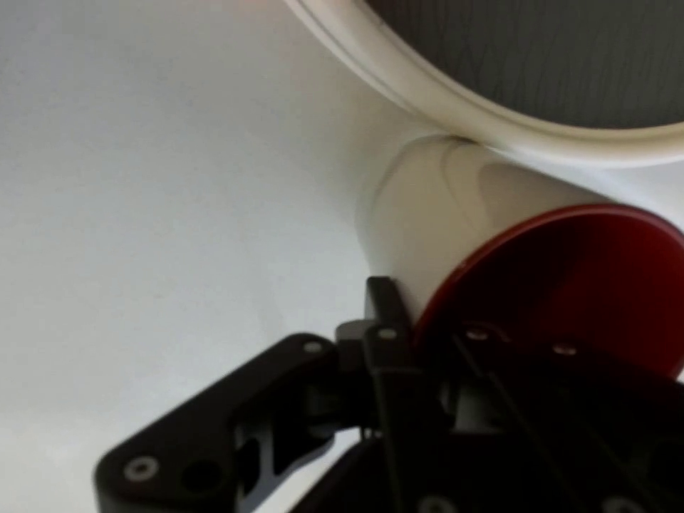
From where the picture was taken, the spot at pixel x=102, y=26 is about 6.9 inches away.
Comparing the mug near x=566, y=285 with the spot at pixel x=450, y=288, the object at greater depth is the mug near x=566, y=285.
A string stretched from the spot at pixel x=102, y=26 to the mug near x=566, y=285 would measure 7.3 inches.
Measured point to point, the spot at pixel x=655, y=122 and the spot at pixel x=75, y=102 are 9.9 inches apart.
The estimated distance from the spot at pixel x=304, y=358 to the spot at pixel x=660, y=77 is 8.7 inches.
